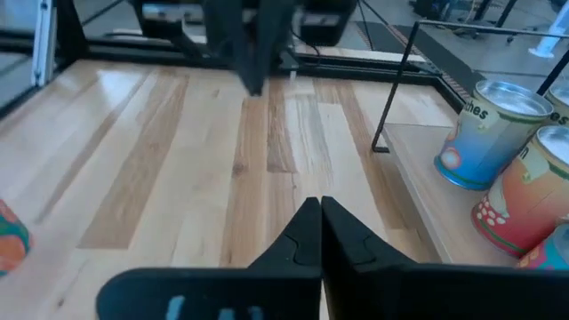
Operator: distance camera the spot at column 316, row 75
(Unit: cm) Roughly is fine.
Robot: 62
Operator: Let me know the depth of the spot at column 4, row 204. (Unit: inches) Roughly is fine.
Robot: 10
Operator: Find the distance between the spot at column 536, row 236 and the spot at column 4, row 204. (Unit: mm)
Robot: 459
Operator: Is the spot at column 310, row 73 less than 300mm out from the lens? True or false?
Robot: False.
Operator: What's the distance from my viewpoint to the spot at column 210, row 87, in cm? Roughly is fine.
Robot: 54
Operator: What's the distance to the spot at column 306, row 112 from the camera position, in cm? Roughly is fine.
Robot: 51
